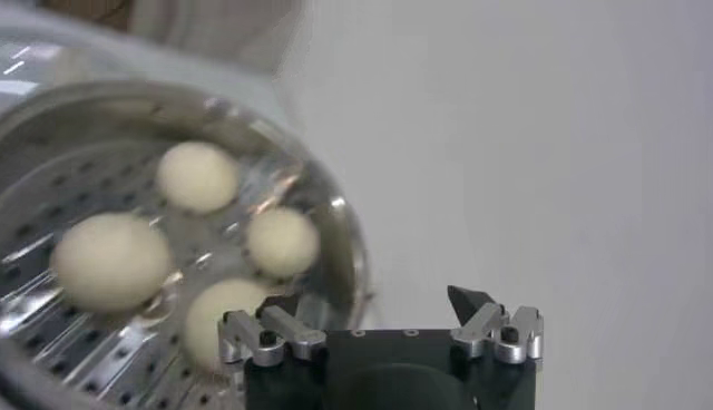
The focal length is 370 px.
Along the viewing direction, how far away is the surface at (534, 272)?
45.0 centimeters
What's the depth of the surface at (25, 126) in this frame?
25.7 centimeters
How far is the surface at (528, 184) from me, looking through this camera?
46.0 centimeters
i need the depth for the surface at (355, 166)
68.1 centimeters
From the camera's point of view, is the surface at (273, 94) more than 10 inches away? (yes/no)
yes
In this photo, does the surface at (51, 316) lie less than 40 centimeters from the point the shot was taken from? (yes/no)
yes
